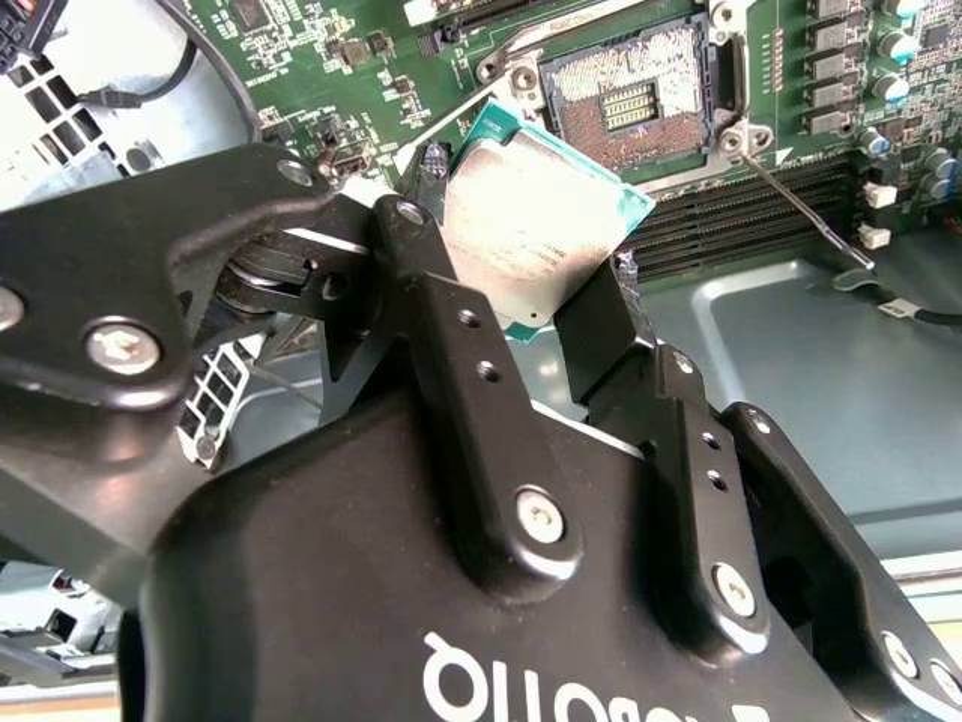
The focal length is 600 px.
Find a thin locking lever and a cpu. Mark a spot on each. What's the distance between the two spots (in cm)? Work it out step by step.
Thin locking lever: at (824, 229), depth ≈ 20.4 cm
Cpu: at (529, 224), depth ≈ 14.7 cm
Gap across the image ≈ 10.8 cm
Depth gap = 20.4 − 14.7 = 5.7 cm
Total distance = √(gap across the image² + depth gap²) = √(10.8² + 5.7²) = 12.2 cm
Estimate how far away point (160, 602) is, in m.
0.054
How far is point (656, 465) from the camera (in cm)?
9.7
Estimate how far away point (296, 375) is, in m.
0.320
